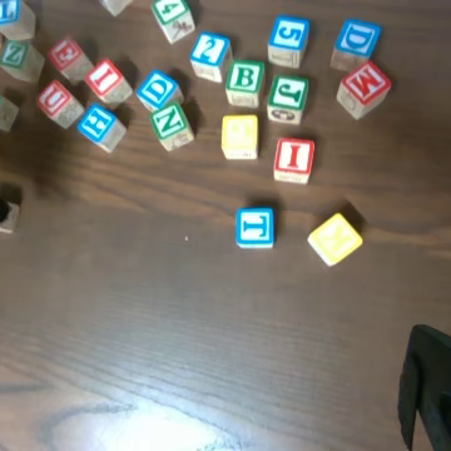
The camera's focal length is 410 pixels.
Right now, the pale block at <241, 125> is 28.9 centimeters from the gripper tips.
